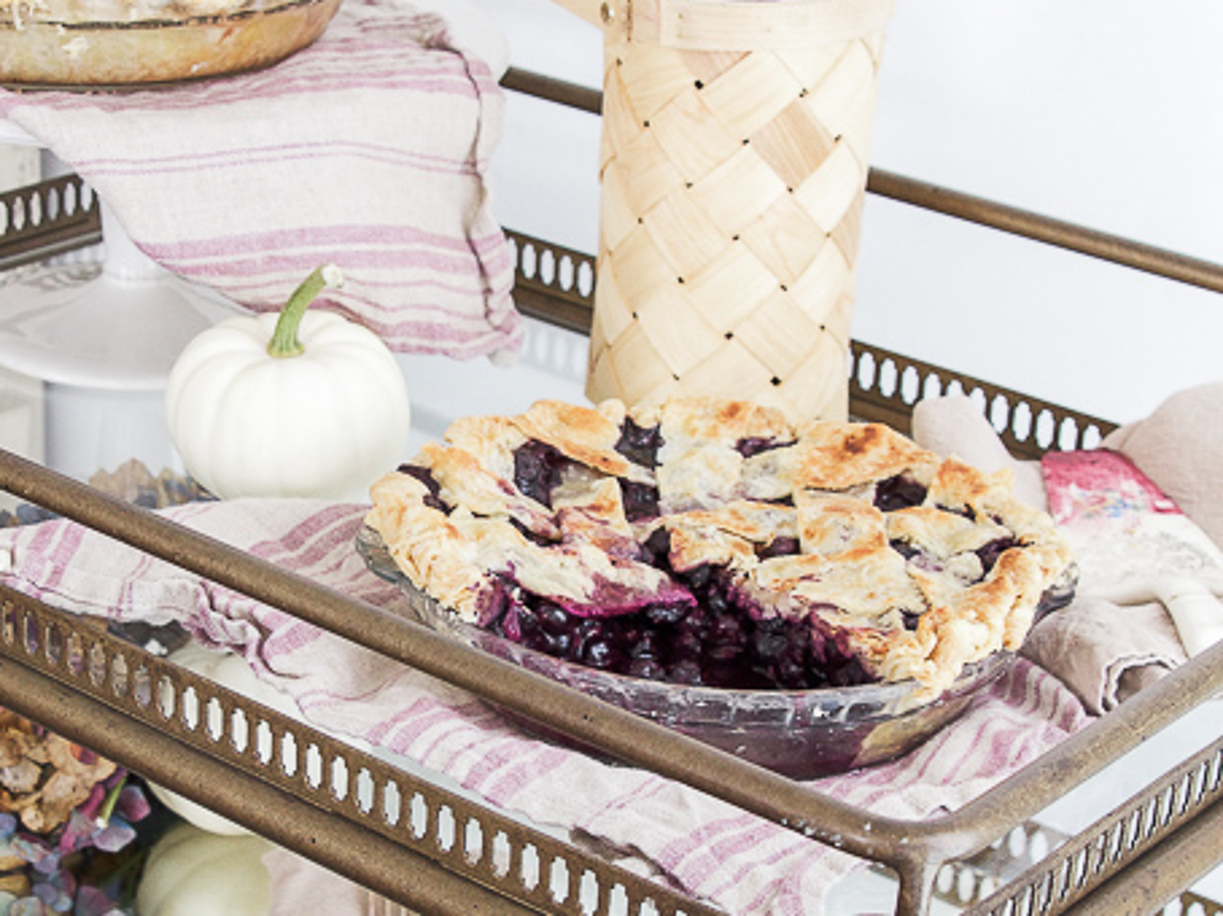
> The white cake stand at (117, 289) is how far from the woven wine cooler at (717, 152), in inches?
11.6 in
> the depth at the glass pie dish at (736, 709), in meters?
1.157 m
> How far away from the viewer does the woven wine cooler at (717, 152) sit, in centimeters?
137.9 cm
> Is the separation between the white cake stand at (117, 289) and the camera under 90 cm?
No
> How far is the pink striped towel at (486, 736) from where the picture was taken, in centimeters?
119.9 cm
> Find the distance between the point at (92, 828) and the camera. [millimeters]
1480 mm
